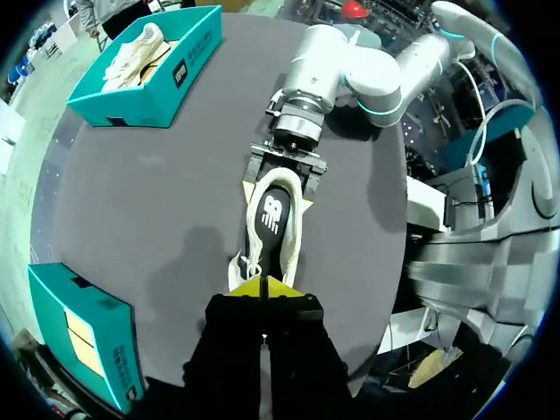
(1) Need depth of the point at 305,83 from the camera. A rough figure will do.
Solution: 0.25 meters
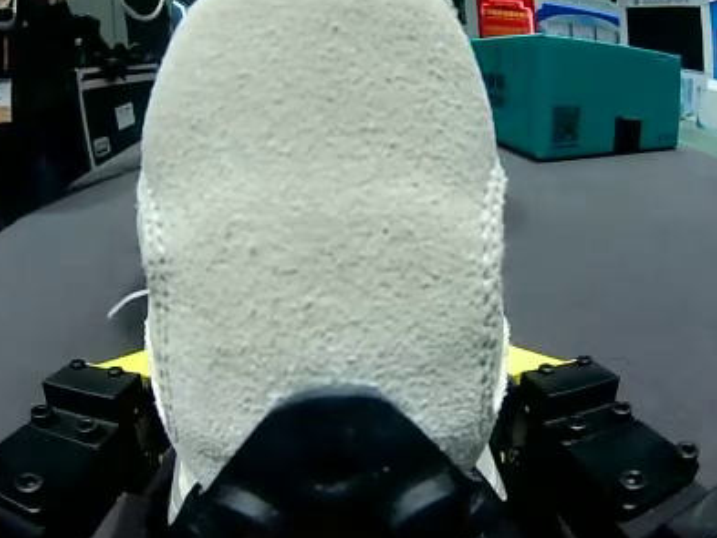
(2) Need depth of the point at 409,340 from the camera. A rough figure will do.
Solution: 0.06 meters
